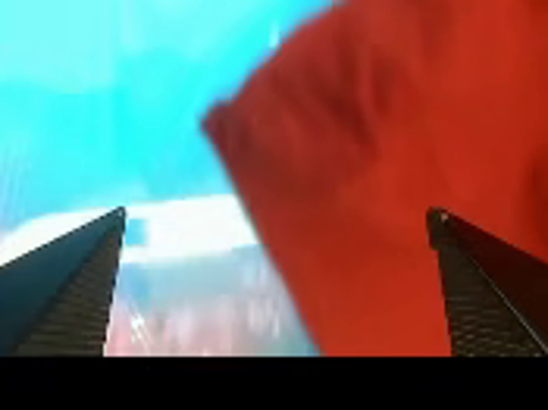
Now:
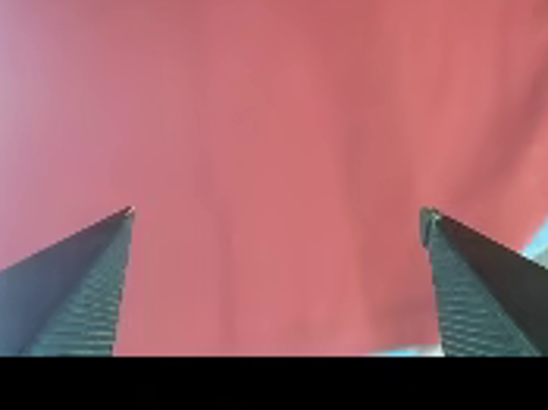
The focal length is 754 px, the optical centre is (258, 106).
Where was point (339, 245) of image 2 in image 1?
out of view
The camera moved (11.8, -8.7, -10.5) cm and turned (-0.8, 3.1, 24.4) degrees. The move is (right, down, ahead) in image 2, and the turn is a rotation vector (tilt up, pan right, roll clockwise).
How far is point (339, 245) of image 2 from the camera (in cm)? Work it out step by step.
Match in image 1: out of view, so can't triangulate
Depth by eye ≈ 40.0 cm
